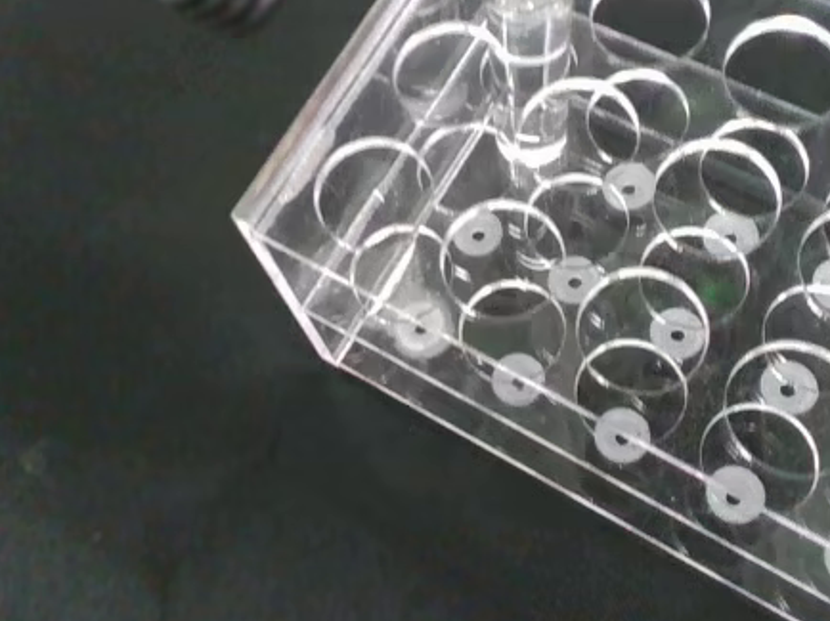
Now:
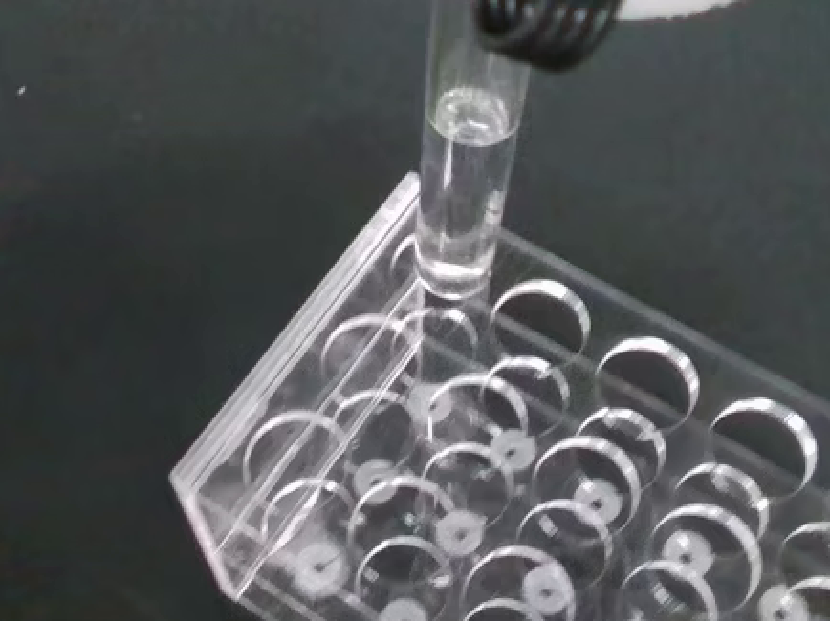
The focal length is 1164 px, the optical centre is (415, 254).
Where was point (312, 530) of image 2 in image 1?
[412, 289]
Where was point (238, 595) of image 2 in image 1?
[337, 360]
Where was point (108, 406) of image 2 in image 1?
[180, 175]
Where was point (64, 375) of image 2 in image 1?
[131, 147]
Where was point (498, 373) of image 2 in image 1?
[607, 97]
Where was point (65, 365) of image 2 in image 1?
[132, 137]
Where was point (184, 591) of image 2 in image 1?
[280, 360]
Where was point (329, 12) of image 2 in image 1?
out of view
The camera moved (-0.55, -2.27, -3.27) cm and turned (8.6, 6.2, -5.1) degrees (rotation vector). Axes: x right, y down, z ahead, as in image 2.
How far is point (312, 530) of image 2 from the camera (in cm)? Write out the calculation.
Same point in image 1: (412, 289)
Lens distortion: small
Corrected for the turn = (412, 289) rotated by (-8.6, -6.2, 5.1) degrees = (273, 461)
Shift in y = 461 - 530 = -69 px
Pixels from centre = 461 - 254 = 207 px
Depth = (focal length * move down - pixels from centre * move ahead) / shift = (1164 * (-2.27) - 207 * (-3.27)) / (-69) = (-2642.28 - (-676.89)) / (-69) = -1965.39 / (-69) = 28.5 cm
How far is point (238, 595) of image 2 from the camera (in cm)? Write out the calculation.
Same point in image 1: (337, 360)
Lens distortion: small
Corrected for the turn = (337, 360) rotated by (-8.6, -6.2, 5.1) degrees = (188, 529)
Shift in y = 529 - 595 = -66 px
Pixels from centre = 529 - 254 = 275 px
Depth = (focal length * move down - pixels from centre * move ahead) / shift = (1164 * (-2.27) - 275 * (-3.27)) / (-66) = (-2642.28 - (-899.25)) / (-66) = -1743.03 / (-66) = 26.4 cm
